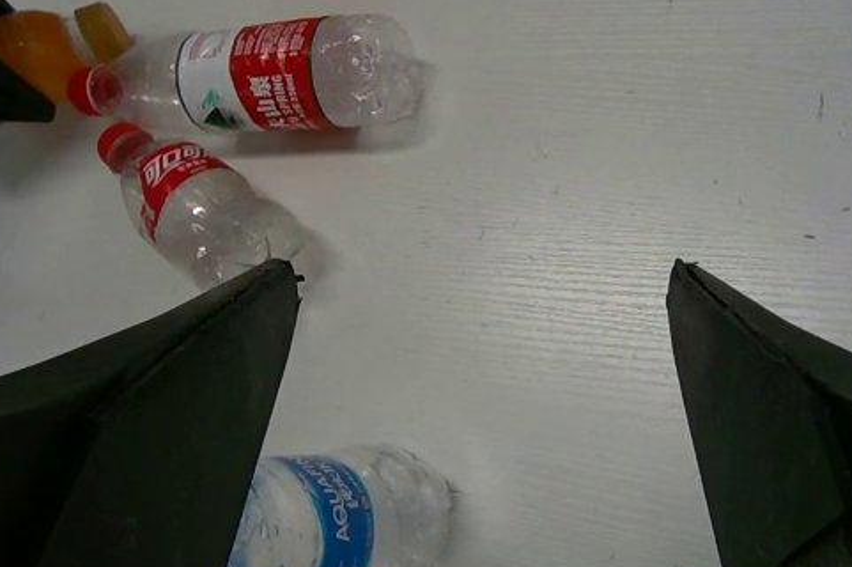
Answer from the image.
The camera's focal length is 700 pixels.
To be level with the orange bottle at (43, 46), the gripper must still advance 27 centimetres.
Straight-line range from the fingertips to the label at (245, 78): 29 centimetres.
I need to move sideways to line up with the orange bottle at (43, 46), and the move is 30 centimetres to the left.
